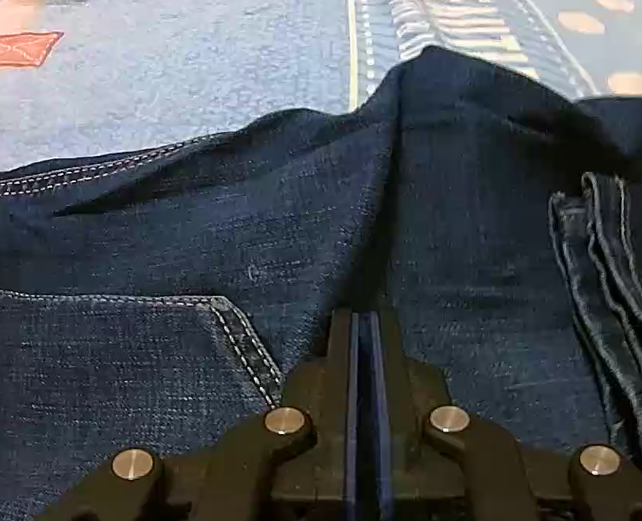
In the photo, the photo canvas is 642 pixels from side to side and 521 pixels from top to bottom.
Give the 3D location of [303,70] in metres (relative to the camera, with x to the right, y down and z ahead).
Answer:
(-0.010, -0.097, 0.235)

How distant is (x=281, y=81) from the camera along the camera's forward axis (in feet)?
0.756

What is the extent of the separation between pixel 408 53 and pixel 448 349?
6.59 inches

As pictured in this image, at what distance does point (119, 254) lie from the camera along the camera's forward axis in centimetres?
15.6

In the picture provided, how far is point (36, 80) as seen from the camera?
10.06 inches

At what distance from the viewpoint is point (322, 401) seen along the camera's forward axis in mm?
89

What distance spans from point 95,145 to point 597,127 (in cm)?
21.6

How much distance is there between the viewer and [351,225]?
137 millimetres

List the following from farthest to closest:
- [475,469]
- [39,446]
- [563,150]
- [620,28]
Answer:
1. [620,28]
2. [563,150]
3. [39,446]
4. [475,469]

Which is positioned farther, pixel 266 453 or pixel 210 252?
pixel 210 252

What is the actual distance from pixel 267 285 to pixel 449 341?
0.175 ft

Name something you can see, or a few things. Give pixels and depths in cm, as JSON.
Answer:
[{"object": "blue dotted bedspread", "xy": [191, 65], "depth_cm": 24.7}]

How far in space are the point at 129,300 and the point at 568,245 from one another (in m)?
0.135

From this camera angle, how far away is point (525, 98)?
0.140 metres

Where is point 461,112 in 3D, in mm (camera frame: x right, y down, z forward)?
(44, -46, 143)

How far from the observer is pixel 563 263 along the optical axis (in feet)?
0.447

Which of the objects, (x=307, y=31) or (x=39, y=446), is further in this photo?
(x=307, y=31)

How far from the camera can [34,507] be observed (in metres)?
0.107
